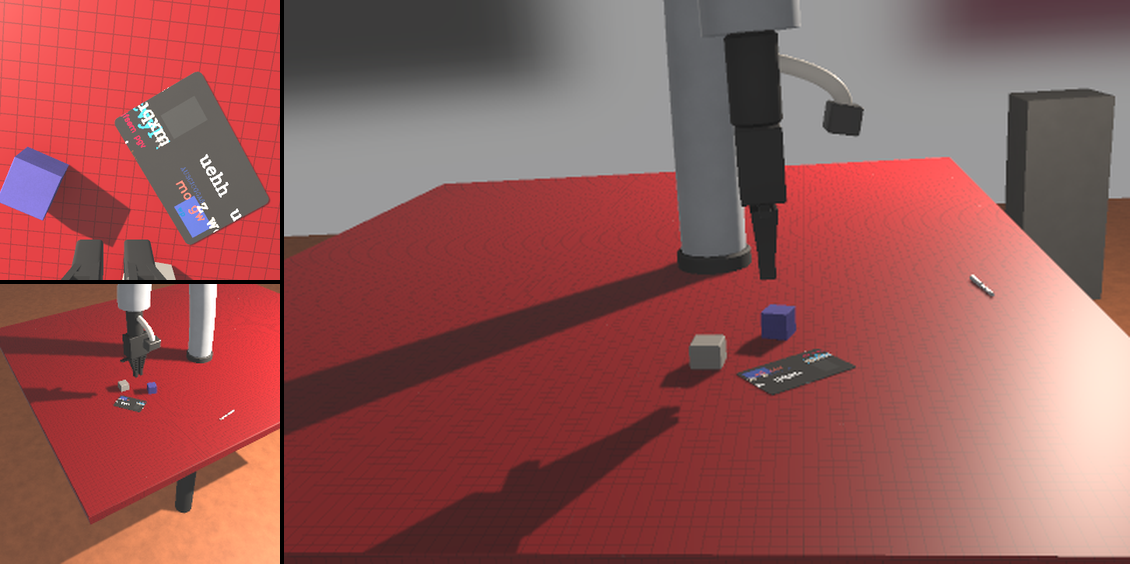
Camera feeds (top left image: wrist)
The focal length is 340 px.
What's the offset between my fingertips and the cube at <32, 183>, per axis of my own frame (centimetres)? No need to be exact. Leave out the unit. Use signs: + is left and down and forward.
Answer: [+4, -1, +5]
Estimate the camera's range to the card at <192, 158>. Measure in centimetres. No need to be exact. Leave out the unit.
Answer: 19
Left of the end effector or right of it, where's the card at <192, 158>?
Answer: right
